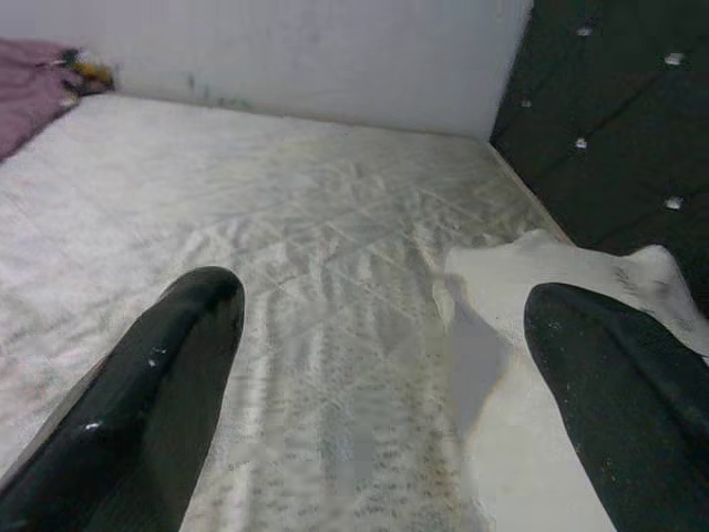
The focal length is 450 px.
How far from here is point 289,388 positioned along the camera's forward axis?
0.530 m

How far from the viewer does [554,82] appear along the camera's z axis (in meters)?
1.011

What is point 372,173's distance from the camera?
1035mm

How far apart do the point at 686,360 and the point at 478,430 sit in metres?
0.378

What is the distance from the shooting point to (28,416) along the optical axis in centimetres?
45.3

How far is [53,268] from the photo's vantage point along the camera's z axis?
2.059 ft

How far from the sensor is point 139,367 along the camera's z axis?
0.210 ft

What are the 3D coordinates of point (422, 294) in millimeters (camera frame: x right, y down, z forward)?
(98, 46, 718)

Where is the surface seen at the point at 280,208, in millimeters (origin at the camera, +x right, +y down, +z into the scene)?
(-150, -105, 851)

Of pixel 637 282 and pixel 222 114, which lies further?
pixel 222 114

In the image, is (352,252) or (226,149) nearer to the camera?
(352,252)

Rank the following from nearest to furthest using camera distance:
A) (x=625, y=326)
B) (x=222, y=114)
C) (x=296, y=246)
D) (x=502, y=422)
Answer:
1. (x=625, y=326)
2. (x=502, y=422)
3. (x=296, y=246)
4. (x=222, y=114)

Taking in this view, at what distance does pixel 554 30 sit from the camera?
3.356ft

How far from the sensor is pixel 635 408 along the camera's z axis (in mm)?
66

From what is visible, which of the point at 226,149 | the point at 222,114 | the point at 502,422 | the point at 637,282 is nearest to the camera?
the point at 502,422

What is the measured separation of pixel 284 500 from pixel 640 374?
0.430 metres

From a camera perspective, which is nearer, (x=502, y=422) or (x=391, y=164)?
(x=502, y=422)

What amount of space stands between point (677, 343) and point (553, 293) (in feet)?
0.087

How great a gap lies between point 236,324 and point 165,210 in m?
0.762

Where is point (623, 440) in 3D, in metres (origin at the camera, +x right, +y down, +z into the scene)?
(0.040, 0.027, 0.069)

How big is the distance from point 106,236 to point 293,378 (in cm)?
39.6

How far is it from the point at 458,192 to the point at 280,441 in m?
0.724

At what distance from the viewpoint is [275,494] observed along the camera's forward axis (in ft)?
1.407
